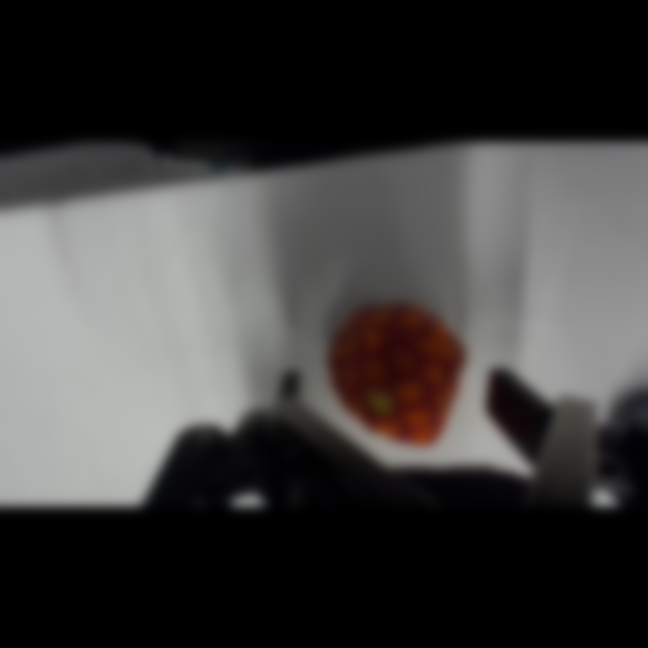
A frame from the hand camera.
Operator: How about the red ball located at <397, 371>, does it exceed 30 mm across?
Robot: Yes.
